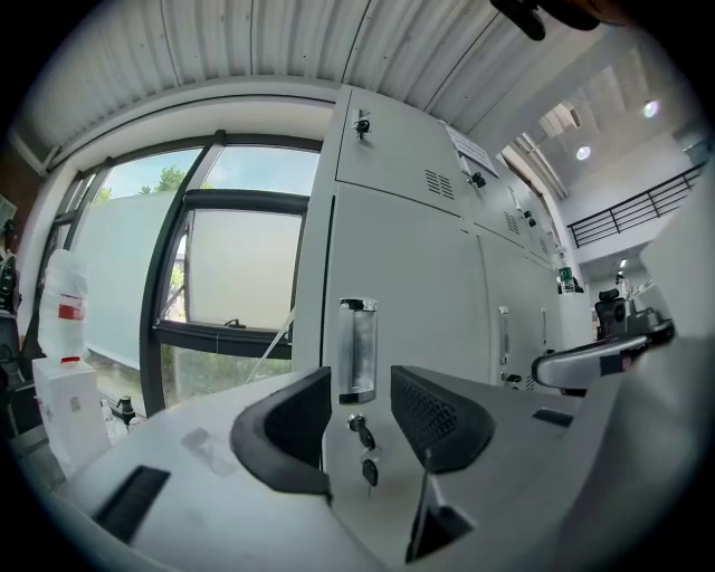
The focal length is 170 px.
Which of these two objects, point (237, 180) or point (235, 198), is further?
point (237, 180)

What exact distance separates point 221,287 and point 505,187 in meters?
1.489

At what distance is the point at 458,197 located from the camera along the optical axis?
30.8 cm

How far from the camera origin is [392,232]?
22.7cm

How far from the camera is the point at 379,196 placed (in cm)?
23.9

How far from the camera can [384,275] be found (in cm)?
20.7

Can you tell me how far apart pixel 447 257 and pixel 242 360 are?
1.089 metres

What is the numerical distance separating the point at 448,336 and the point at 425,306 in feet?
0.195

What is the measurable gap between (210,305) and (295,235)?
713mm

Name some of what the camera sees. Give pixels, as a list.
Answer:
- key [366,457]

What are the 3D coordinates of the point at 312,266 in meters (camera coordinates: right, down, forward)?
(-0.054, -0.021, 0.187)

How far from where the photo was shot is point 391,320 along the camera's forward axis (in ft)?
0.639

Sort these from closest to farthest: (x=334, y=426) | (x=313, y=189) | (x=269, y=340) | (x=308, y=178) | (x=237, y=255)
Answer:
(x=334, y=426) → (x=313, y=189) → (x=269, y=340) → (x=237, y=255) → (x=308, y=178)

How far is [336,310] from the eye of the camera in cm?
17.5

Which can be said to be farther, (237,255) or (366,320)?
(237,255)

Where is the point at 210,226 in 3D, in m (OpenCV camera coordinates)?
(-0.974, -0.386, 0.853)

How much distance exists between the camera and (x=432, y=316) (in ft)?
0.708

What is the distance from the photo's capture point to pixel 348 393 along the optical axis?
6.06 inches
